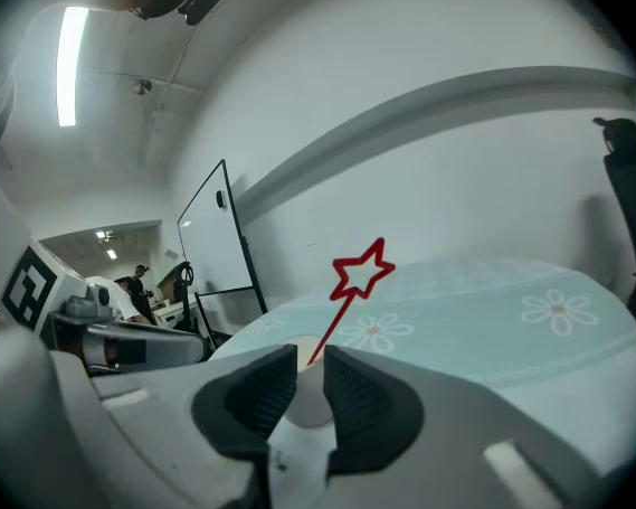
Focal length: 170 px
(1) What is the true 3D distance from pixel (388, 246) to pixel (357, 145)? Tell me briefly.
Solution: Roughly 594 millimeters.
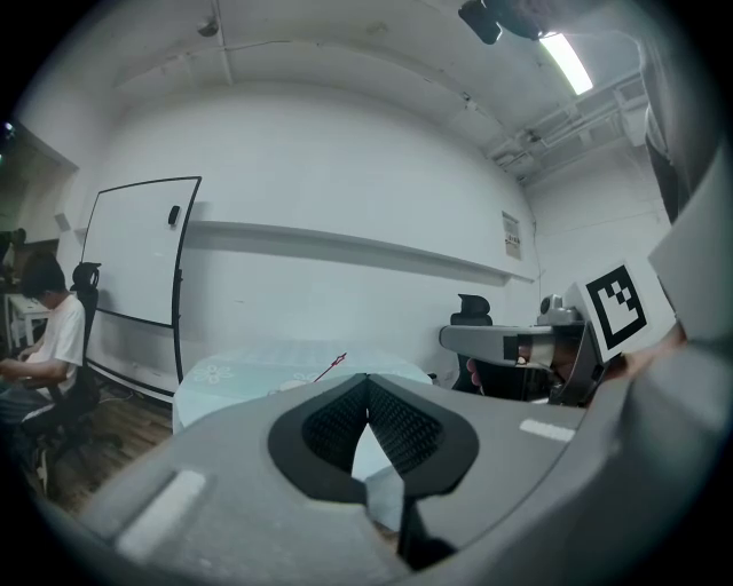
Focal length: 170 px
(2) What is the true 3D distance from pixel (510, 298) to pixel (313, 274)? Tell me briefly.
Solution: Roughly 2364 millimeters.
